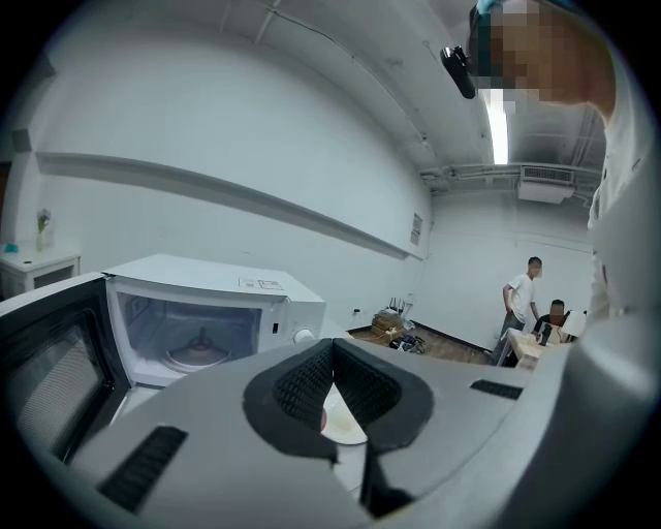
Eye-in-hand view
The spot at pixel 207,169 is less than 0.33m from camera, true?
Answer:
no
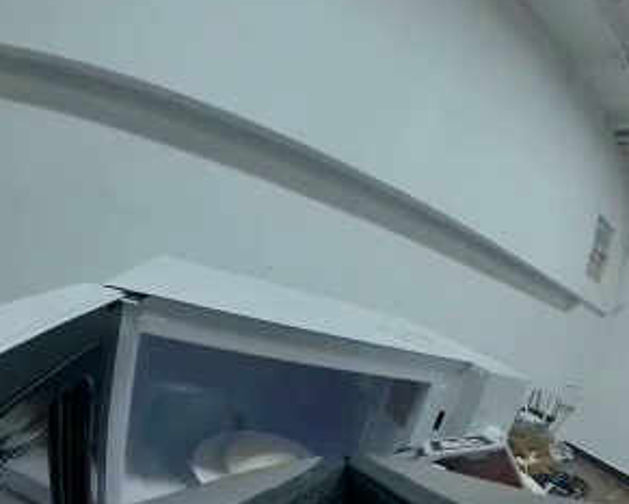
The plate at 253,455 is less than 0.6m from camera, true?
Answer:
yes
